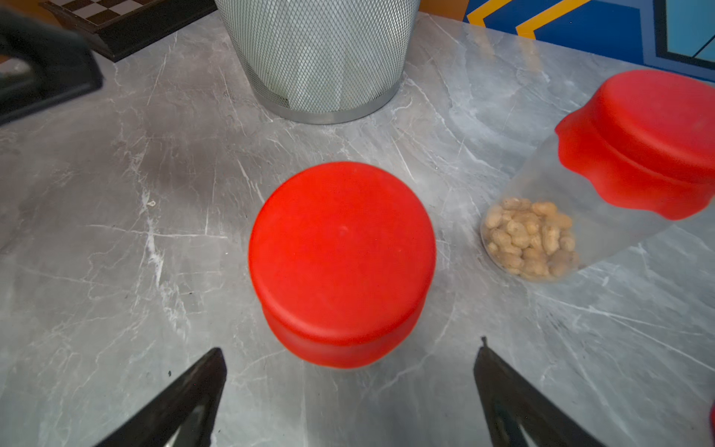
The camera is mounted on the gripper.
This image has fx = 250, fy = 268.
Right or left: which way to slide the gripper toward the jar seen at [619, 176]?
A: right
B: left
A
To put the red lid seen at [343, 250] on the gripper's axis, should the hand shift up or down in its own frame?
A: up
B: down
A
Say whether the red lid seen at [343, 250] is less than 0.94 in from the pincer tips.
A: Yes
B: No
B
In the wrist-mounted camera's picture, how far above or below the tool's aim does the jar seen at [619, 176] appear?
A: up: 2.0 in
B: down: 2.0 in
A
